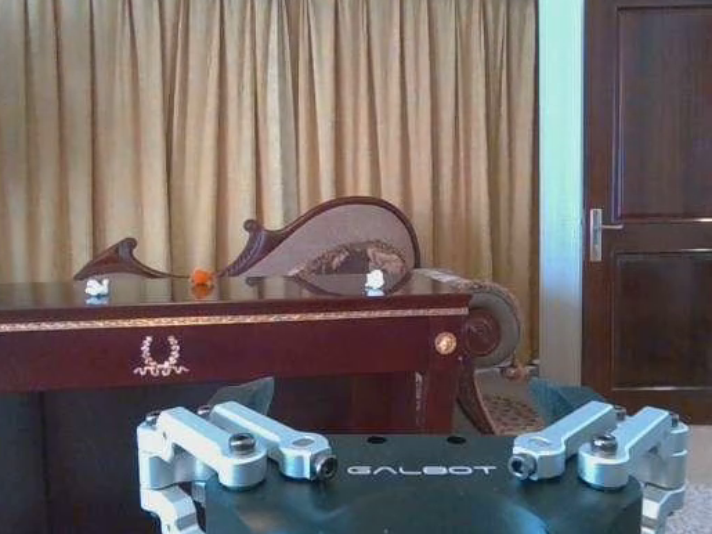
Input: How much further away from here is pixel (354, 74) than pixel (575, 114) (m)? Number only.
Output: 0.67
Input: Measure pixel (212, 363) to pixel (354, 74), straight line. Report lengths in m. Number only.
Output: 2.52
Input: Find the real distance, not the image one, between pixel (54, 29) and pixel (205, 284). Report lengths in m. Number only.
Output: 2.44
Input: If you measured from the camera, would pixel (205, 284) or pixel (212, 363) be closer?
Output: pixel (212, 363)
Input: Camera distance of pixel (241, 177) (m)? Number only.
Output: 3.08
